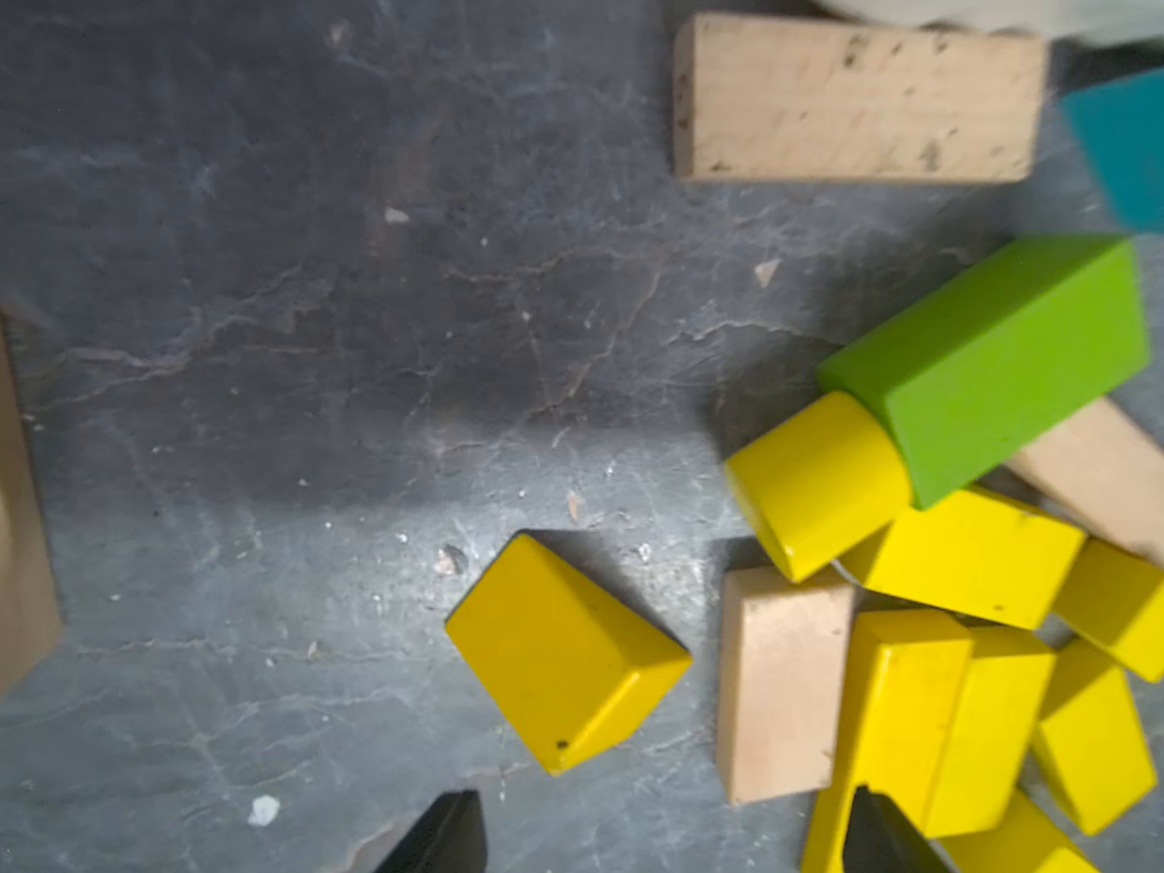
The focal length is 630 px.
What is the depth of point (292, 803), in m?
0.147
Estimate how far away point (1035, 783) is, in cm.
21.8
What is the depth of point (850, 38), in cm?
11.5
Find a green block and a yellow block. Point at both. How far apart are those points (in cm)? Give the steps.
Green block: pixel (1021, 340), depth: about 12.6 cm
Yellow block: pixel (821, 481), depth: about 13.0 cm
Difference in the image plane: about 4.7 cm
Depth difference = 13.0 - 12.6 = 0.4 cm
Distance = sqrt(difference in the image plane^2 + depth difference^2) = sqrt(4.7^2 + 0.4^2) = 4.7 cm
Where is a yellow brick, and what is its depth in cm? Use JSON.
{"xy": [1128, 606], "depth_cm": 17.3}
